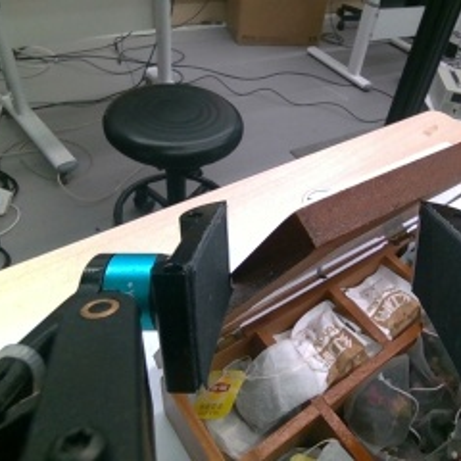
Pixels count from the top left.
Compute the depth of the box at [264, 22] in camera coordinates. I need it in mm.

2258

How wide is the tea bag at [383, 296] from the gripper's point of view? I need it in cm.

4.4

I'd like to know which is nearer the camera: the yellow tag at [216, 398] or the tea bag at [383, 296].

yellow tag

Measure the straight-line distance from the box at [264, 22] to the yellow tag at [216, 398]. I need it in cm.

236.7

